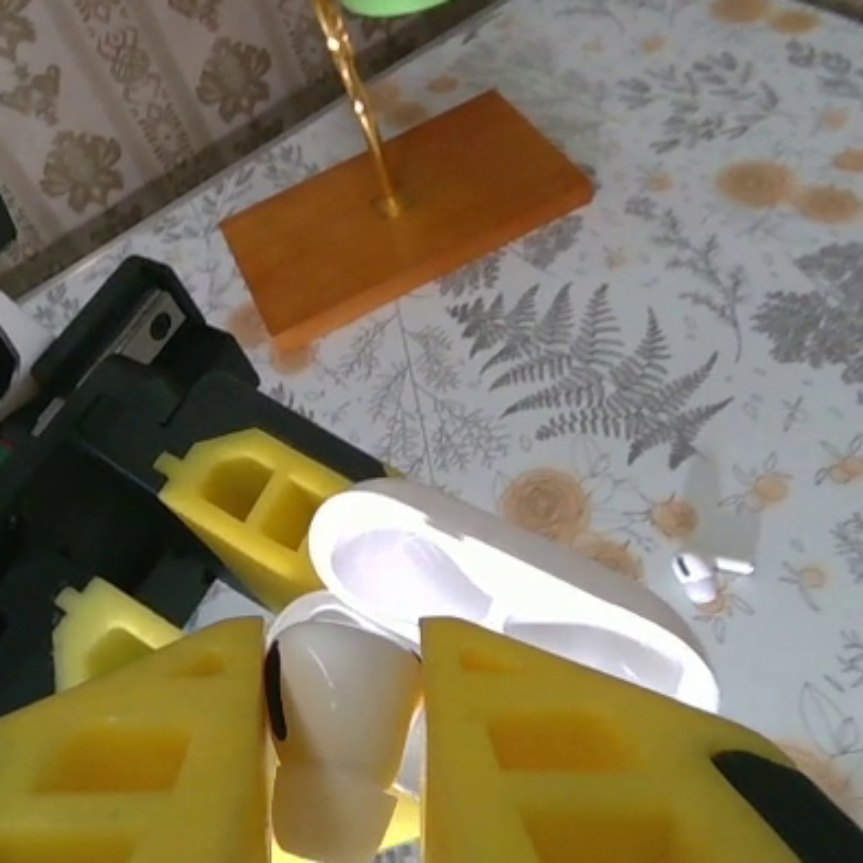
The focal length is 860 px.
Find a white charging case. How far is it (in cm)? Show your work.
Pixel: (404, 555)
Edge pixels: (312, 559), (678, 614)
Apparent span = sqrt((678 - 312)^2 + (614 - 559)^2) = 370 px
Actual span: about 5.2 cm
Depth = focal length * actual span / apparent span = 860 * 5.2 / 370 = 12.1 cm
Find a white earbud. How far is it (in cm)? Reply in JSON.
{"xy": [697, 572], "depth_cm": 35.6}
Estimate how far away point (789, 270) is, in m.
0.450
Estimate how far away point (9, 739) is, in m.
0.067
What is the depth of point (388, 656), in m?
0.086
